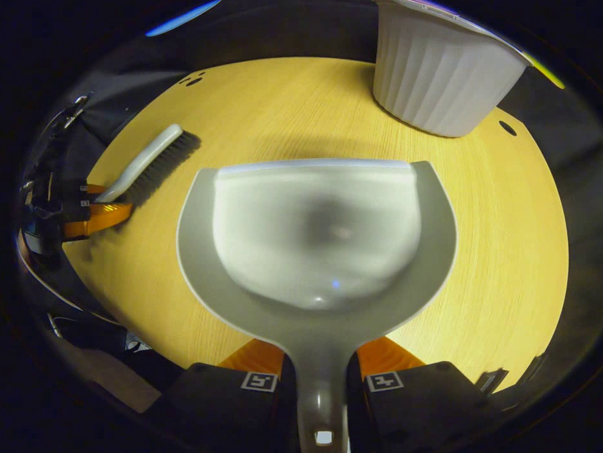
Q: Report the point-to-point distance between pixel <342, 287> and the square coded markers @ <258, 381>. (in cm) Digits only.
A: 10.7
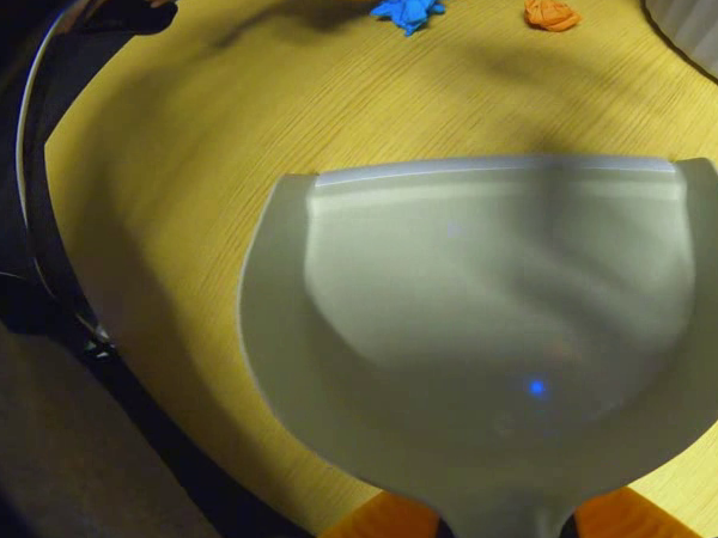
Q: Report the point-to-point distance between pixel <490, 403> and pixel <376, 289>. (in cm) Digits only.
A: 8.0
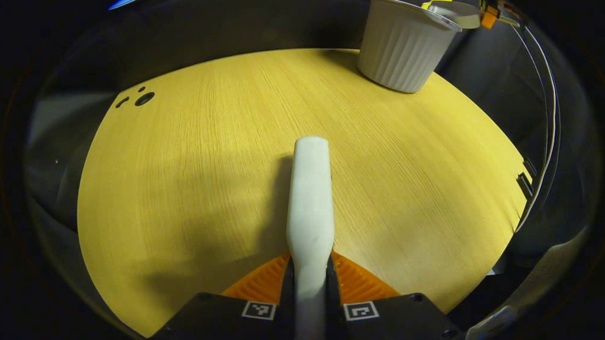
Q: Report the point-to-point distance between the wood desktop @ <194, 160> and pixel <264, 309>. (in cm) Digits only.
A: 20.0
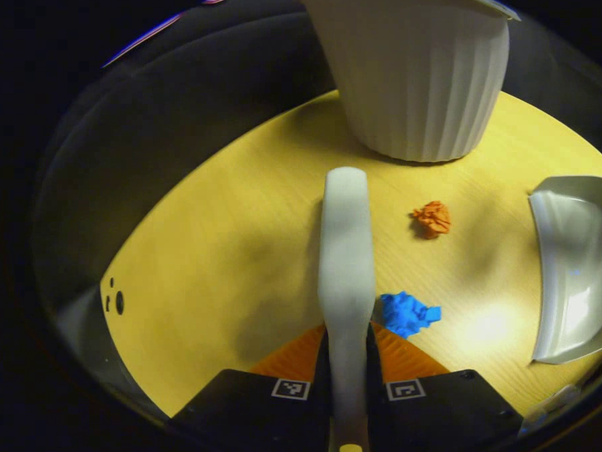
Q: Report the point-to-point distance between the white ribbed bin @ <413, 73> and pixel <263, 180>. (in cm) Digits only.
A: 20.1
